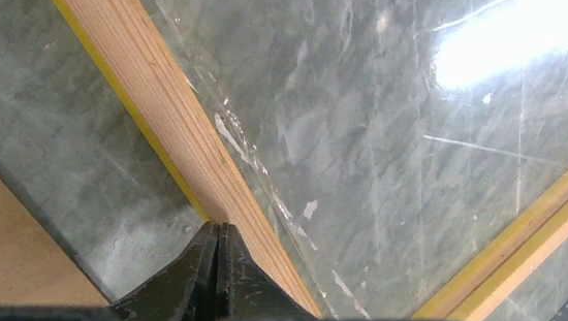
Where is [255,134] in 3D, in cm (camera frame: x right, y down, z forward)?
(-1.1, -1.0, 16.8)

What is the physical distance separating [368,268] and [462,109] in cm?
9.1

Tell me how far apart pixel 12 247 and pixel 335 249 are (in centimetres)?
13.5

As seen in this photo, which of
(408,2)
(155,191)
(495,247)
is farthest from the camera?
(495,247)

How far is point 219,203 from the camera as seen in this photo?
14.8 centimetres

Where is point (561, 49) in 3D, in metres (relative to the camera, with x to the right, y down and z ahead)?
(0.148, -0.060, 0.257)

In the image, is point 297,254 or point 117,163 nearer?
point 117,163

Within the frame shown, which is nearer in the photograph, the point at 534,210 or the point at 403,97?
the point at 403,97

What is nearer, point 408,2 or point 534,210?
point 408,2

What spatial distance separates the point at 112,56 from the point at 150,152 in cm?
3.8

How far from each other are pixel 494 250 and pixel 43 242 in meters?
0.251

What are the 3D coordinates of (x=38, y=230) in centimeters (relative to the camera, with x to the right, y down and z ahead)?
(-7.6, 2.2, 13.0)

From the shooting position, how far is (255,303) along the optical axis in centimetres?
8.0

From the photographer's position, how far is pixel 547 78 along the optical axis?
0.848ft

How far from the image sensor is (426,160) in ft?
0.737

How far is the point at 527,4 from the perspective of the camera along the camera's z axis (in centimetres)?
23.0

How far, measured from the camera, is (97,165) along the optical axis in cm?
13.9

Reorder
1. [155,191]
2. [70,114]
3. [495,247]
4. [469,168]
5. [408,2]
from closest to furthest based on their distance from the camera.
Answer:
[70,114] → [155,191] → [408,2] → [469,168] → [495,247]

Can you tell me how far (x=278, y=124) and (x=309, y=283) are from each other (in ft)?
0.262

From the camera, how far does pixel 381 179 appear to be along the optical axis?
0.212 m

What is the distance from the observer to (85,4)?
0.111 meters

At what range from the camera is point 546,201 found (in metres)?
0.295

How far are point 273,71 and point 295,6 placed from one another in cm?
2.4
